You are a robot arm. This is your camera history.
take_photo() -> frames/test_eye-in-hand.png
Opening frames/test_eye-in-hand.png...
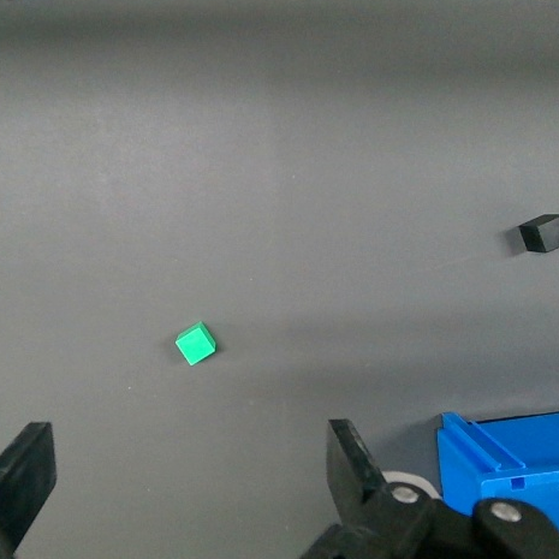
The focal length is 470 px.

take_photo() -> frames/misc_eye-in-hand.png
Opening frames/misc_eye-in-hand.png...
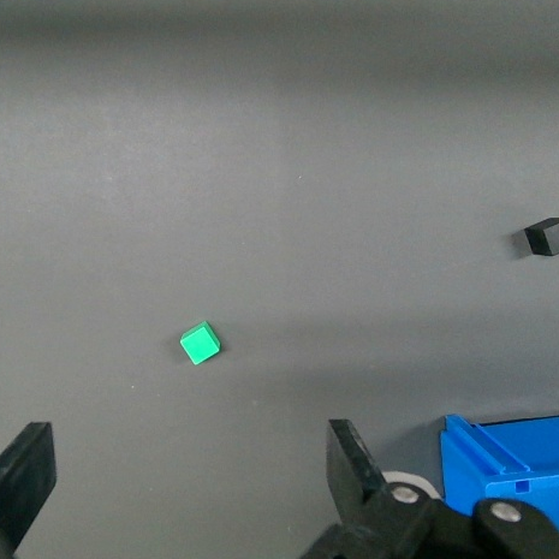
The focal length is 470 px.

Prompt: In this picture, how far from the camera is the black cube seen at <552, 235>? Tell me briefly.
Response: About 54.7 cm from the camera.

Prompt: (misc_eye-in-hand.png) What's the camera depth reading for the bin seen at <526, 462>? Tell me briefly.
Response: The depth is 52.2 cm.

